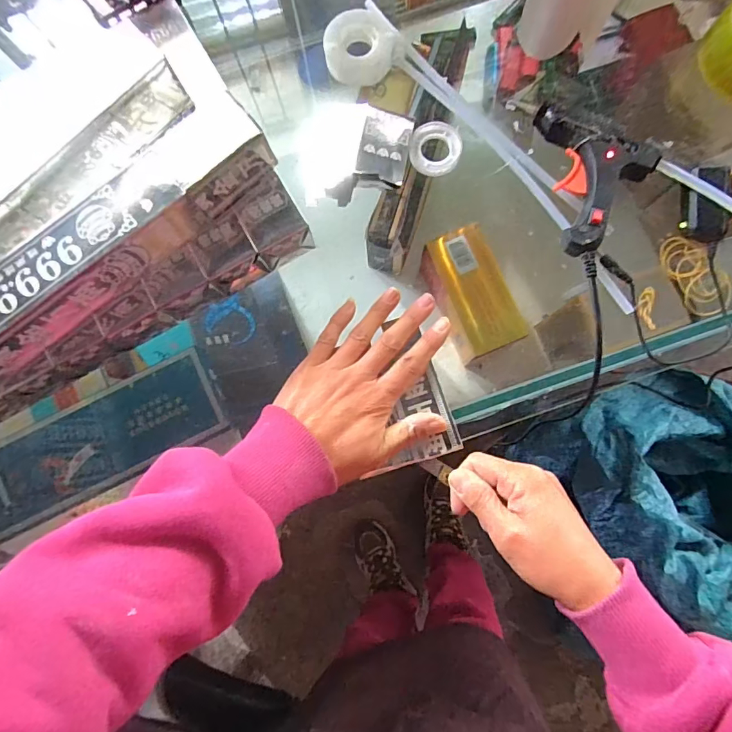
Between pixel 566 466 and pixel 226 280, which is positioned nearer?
pixel 226 280

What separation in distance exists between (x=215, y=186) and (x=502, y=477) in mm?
279

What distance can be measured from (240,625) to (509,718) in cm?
78.9

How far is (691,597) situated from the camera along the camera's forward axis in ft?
2.654

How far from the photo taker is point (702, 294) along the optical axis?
0.349m

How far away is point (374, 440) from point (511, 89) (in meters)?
0.538

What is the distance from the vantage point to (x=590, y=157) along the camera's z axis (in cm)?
34.5

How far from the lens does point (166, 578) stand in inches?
9.36

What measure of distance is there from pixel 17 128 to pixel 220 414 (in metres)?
0.325

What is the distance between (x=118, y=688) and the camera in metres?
0.222

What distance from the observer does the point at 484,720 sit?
48.2cm

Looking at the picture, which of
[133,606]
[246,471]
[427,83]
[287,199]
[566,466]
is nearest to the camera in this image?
[133,606]

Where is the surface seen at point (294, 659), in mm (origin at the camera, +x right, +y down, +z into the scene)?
(-172, 703, 1080)

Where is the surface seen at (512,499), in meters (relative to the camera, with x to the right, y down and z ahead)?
(0.098, 0.090, 0.303)

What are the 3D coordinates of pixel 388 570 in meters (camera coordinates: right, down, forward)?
(0.051, 0.468, 1.030)

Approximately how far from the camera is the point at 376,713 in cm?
49.2

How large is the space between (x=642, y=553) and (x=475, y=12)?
0.936 metres

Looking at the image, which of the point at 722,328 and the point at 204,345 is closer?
the point at 722,328

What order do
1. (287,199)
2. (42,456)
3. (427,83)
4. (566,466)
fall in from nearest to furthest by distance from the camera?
(287,199) → (427,83) → (42,456) → (566,466)

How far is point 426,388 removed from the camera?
0.349 m

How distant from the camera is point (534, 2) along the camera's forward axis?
0.351 metres

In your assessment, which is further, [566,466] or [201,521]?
[566,466]

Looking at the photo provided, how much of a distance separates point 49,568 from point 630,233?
0.693 metres
